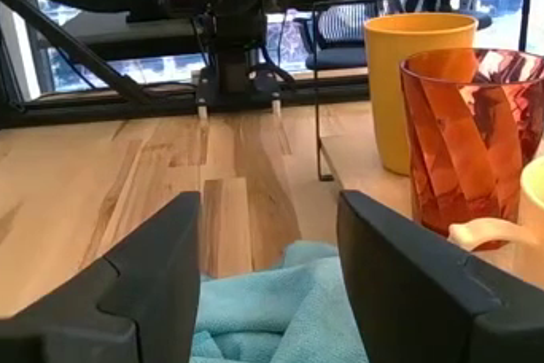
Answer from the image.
Report the horizontal and vertical correction that brings the gripper in line with the handle seen at 481,231. Answer in a sentence.
Answer: Correction is 9.1 centimeters right and 5.7 centimeters down.
Depth estimate for the handle seen at 481,231, please. Answer in a sentence.
Answer: It's about 20.7 centimeters away.
What is the remaining forward travel for the fingers to reach the amber-brown cup seen at 477,91? Tell me briefly.
Answer: Around 17.4 centimeters forward.
How should I move, left or right, to get my gripper in line with the amber-brown cup seen at 477,91? Tell me briefly.
Answer: Right, judging by the image.
